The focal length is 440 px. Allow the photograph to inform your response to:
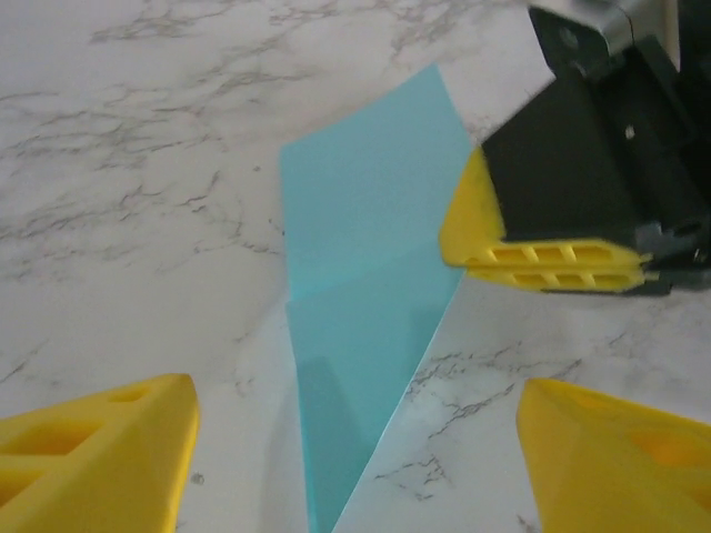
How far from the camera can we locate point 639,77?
12.4 cm

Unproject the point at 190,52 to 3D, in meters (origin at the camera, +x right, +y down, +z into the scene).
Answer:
(-0.107, -0.139, 0.282)

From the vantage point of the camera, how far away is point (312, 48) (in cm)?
30.0

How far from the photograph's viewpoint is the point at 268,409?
7.06 inches

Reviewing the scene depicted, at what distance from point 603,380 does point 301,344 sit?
0.144 meters

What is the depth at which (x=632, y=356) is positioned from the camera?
21.4 cm

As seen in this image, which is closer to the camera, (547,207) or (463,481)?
(547,207)

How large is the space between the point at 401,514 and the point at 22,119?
0.908 feet

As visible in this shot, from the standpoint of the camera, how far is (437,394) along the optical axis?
0.192 m

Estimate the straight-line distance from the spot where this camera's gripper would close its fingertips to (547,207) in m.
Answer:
0.072

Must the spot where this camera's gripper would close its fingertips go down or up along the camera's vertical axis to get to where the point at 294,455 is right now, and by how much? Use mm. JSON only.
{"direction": "down", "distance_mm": 46}

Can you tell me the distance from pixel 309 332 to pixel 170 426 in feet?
0.382

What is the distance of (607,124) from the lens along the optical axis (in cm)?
11.8

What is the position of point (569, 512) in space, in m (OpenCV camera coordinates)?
(0.036, 0.042, 0.073)

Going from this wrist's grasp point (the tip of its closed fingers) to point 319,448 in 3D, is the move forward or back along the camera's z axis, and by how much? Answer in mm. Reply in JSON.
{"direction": "forward", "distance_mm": 78}

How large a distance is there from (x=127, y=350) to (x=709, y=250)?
207mm

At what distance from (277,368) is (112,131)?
0.165 m

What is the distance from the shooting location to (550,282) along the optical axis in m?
0.147

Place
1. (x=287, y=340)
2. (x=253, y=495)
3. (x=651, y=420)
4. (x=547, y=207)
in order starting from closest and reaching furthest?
(x=651, y=420) < (x=547, y=207) < (x=253, y=495) < (x=287, y=340)

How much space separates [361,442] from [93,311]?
12.9 cm

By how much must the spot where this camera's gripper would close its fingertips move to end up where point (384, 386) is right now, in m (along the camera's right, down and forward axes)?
(0.012, 0.021, 0.087)

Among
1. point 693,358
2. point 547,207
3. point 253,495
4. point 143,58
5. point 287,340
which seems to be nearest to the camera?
point 547,207

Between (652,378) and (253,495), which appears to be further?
(652,378)

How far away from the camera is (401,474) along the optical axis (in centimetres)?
17.4

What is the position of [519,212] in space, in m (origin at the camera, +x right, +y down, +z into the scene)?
(0.047, -0.015, 0.123)

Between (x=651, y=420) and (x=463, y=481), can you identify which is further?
(x=463, y=481)

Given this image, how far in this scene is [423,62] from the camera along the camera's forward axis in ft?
1.011
